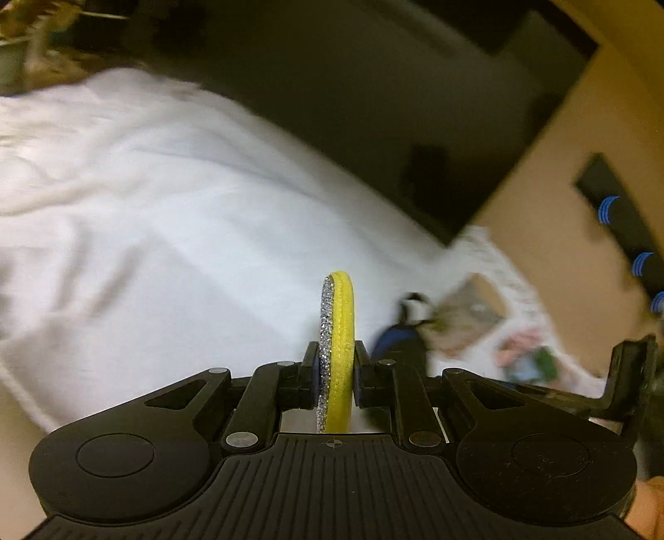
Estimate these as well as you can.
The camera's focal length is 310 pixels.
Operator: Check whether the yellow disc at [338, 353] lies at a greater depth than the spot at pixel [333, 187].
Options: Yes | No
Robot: No
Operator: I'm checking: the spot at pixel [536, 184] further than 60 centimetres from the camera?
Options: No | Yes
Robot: No
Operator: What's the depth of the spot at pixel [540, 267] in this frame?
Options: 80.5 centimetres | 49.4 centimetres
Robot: 49.4 centimetres
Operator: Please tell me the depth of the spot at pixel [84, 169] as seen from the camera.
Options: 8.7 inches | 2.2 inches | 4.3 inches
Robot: 8.7 inches
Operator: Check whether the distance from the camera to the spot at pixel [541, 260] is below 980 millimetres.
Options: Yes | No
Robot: Yes
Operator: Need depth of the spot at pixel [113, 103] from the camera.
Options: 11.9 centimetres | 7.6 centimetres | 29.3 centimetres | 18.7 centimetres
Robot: 29.3 centimetres
